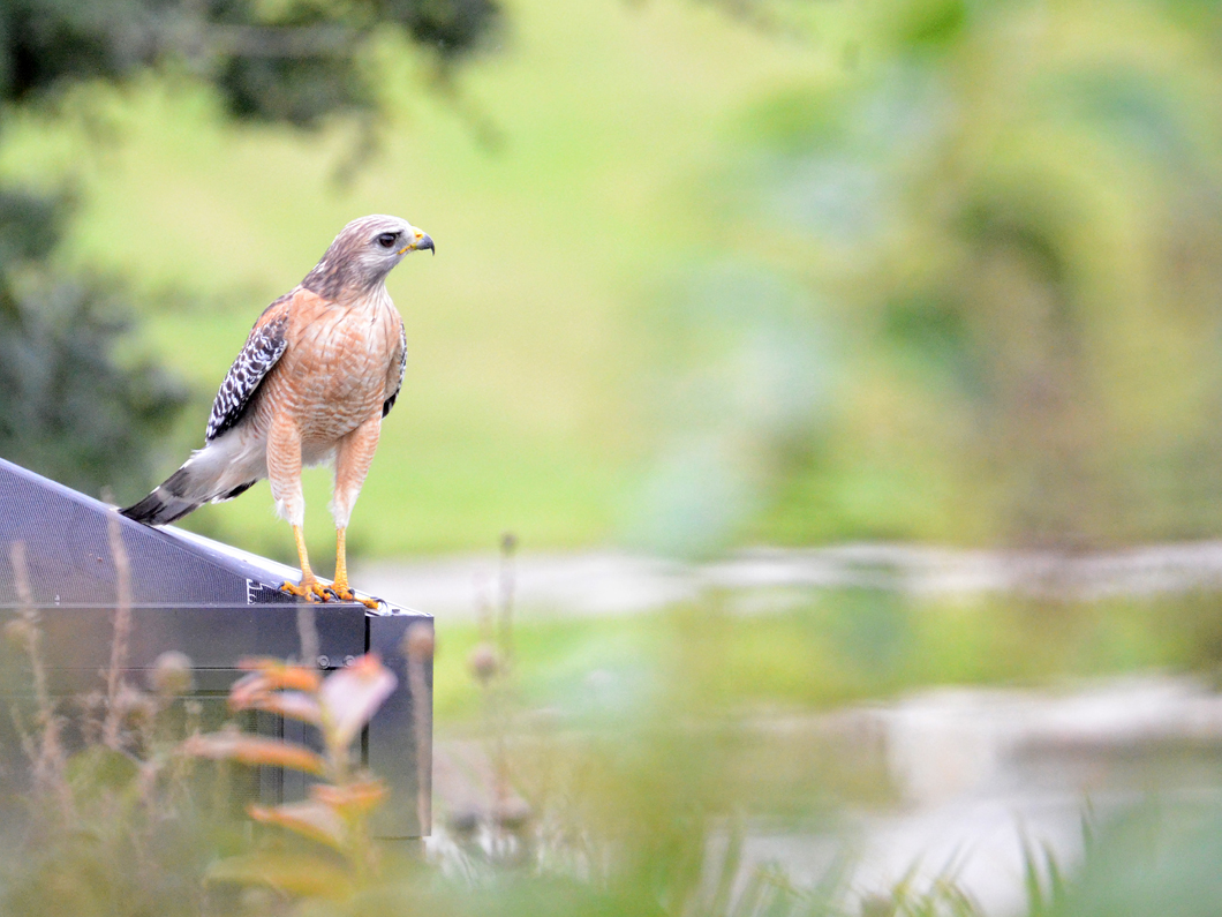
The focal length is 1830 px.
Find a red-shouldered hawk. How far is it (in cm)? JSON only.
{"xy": [304, 393], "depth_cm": 167.2}
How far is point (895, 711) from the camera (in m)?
0.803
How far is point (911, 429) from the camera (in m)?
0.792
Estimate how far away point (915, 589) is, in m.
0.806
